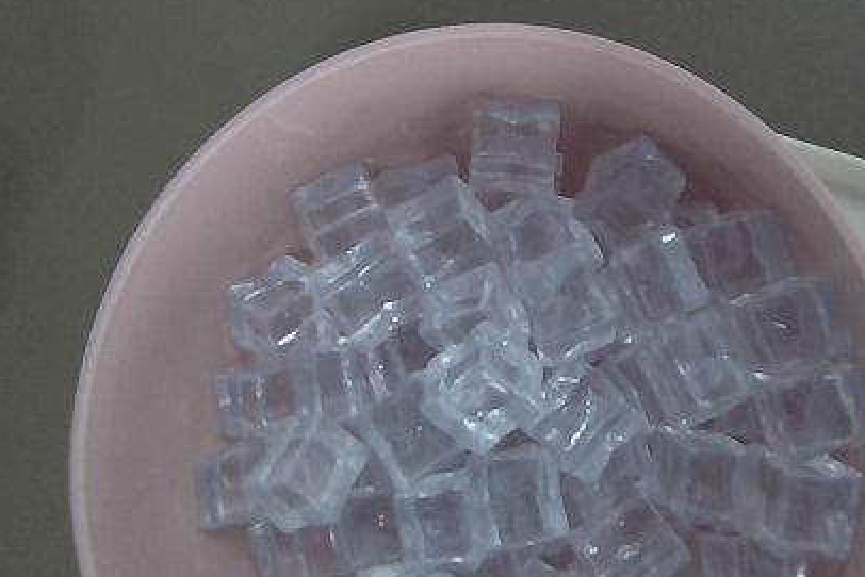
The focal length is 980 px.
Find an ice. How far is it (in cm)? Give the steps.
Position in the image: (312, 460)
Edge pixels: (274, 523), (335, 425)
Size in pixels = √((335 − 274)² + (523 − 425)²) = 115 px
Physical size ≈ 2.9 cm
Depth = focal length × physical size / size in pixels = 980 × 2.9 / 115 = 24.7 cm
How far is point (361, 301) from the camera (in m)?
0.277
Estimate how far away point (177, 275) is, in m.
0.263
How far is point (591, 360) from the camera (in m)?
0.266
